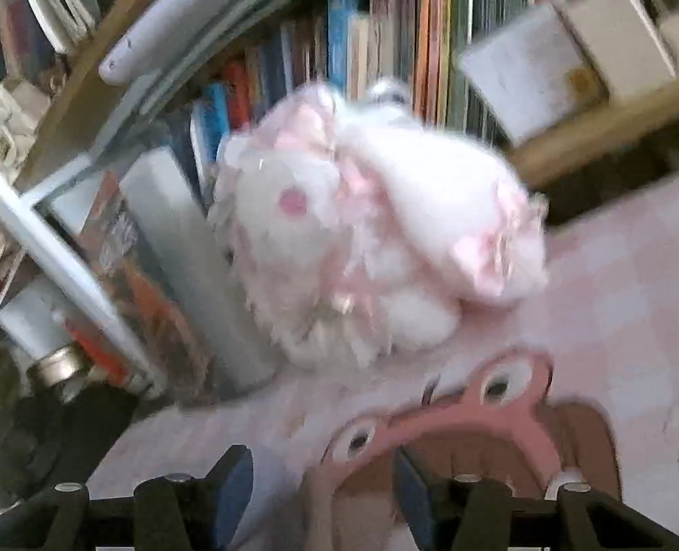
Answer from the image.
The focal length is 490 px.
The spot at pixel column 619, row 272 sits 22.9 centimetres from the camera.
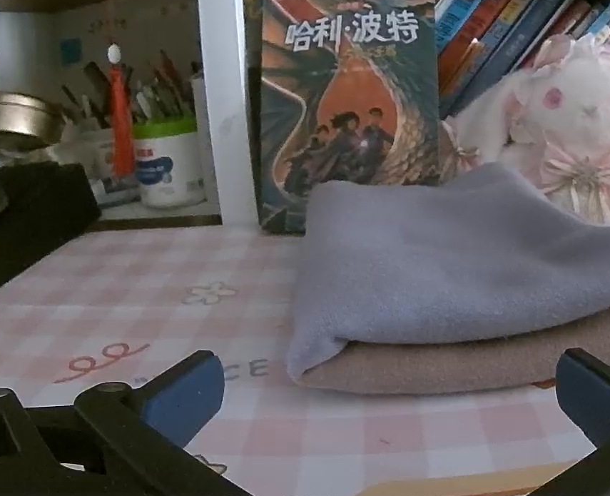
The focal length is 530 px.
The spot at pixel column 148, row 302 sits 38.1 centimetres from the camera.
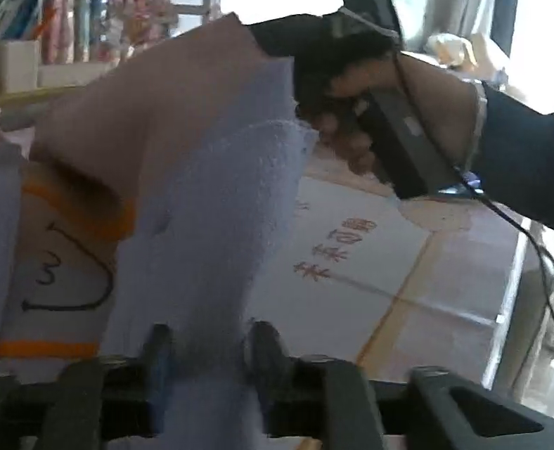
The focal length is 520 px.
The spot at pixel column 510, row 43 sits 361.2 centimetres from the camera.
